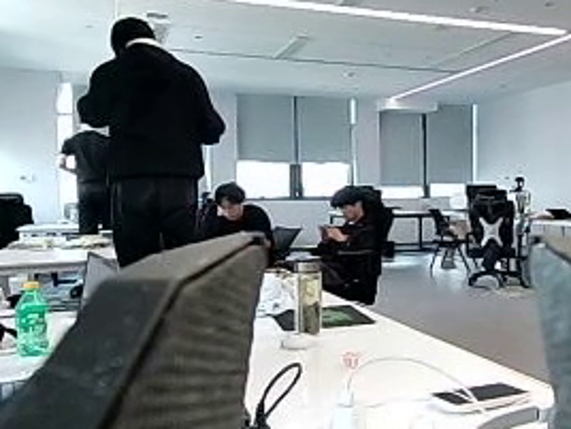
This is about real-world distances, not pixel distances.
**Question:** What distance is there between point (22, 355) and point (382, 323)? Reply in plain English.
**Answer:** The distance is about 0.77 m.

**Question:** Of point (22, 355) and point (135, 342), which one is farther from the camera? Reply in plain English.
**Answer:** Point (22, 355) sits farther back.

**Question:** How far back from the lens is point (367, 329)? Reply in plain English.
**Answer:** About 1.49 m.

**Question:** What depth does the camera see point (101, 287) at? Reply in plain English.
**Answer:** Around 0.08 m.

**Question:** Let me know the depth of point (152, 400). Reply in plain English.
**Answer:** Close to 0.07 m.

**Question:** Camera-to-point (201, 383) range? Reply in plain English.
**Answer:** That's 0.08 m.

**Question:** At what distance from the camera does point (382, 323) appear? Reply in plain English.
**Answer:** That's 1.56 m.

